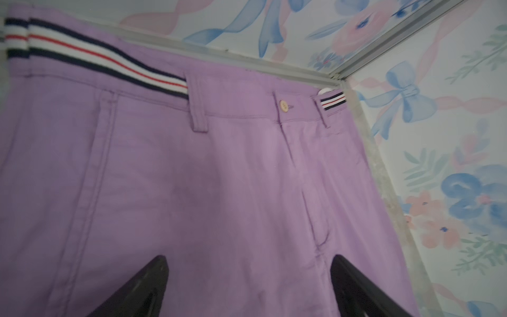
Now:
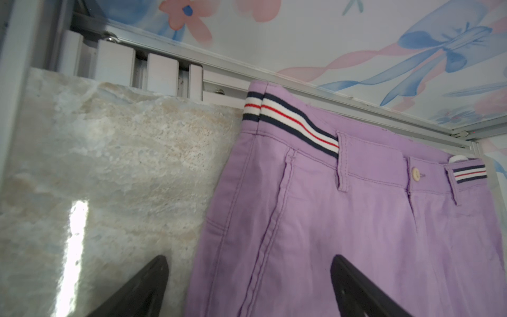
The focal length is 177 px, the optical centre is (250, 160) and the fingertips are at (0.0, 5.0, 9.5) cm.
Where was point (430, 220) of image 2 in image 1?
[304, 143]
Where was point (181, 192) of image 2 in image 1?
out of view
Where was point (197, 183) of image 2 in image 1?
out of view
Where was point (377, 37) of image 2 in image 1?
out of view
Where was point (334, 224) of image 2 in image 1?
[193, 166]
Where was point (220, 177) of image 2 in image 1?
out of view
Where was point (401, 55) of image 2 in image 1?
out of view
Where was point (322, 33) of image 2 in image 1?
out of view
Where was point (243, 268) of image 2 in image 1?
[44, 246]
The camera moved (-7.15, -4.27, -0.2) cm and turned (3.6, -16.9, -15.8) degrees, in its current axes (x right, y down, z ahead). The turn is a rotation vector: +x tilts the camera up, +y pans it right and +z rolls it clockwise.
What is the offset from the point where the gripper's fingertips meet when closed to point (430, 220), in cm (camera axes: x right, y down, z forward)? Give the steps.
Match in image 1: (304, 143)
Lens distortion: small
With the camera's turn undone = (304, 143) rotated by (-3.6, 16.9, 15.8) degrees = (370, 178)
Shift in x = 370 - 430 = -60 px
Pixels from centre = 370 - 250 = 120 px
Depth = (focal length * move right - pixels from centre * move ahead) / shift = (177 * (-7.15) - 120 * (-0.2)) / (-60) = (-1265.55 - (-24)) / (-60) = -1241.55 / (-60) = 20.7 cm
Right of the camera ~ 21.1 cm
Down from the camera ~ 6.5 cm
Offset = (right, down, depth) - fingertips = (21.1, 6.5, 20.7) - (0.0, 5.0, 9.5) = (21.1, 1.5, 11.2) cm
Between the fingers? no
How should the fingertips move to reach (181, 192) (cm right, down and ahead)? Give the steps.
Match in image 1: out of view, so can't triangulate
Depth ~ 10.7 cm
Right of the camera = (x - centre x) * depth / focal length = (181 - 250) * 10.7 / 177 = -4.2 cm
Down from the camera = (y - centre y) * depth / focal length = (192 - 160) * 10.7 / 177 = 1.9 cm
Offset = (right, down, depth) - fingertips = (-4.2, 1.9, 10.7) - (0.0, 5.0, 9.5) = (-4.2, -3.1, 1.2) cm
Between the fingers? no
